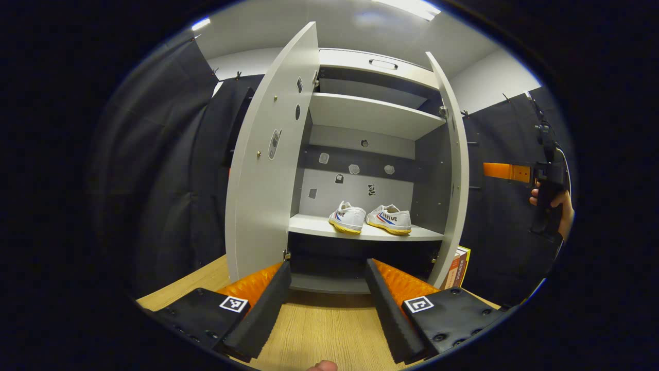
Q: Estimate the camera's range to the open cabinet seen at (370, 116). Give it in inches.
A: 21.9
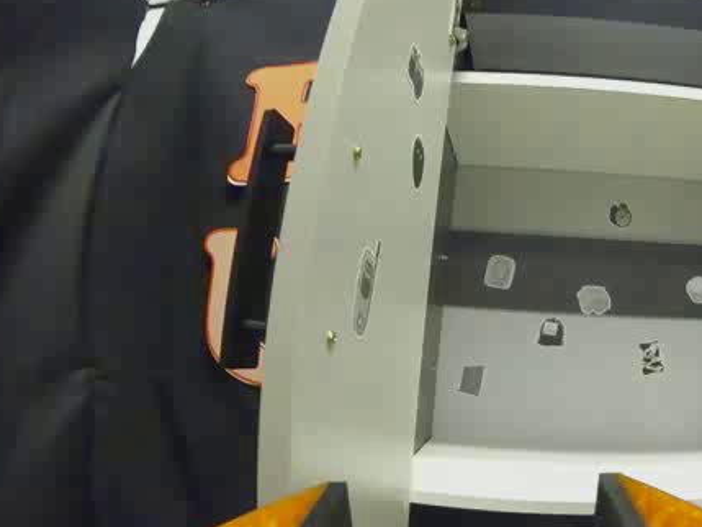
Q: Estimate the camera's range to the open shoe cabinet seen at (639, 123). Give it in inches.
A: 19.5
